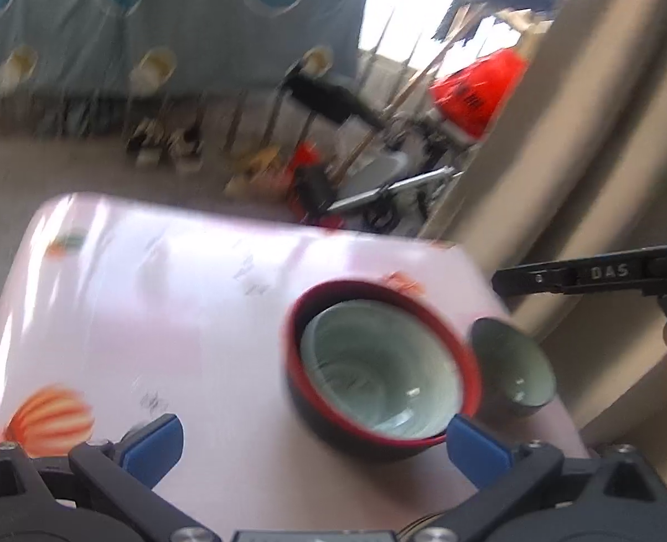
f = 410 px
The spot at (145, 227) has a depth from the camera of 0.417 meters.
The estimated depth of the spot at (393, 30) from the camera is 1.460 meters.
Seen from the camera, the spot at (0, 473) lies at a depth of 0.064 meters.
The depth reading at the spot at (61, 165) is 1.242 meters.
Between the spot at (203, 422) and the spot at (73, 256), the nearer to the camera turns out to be the spot at (203, 422).
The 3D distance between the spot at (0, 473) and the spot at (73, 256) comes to 0.338 meters.
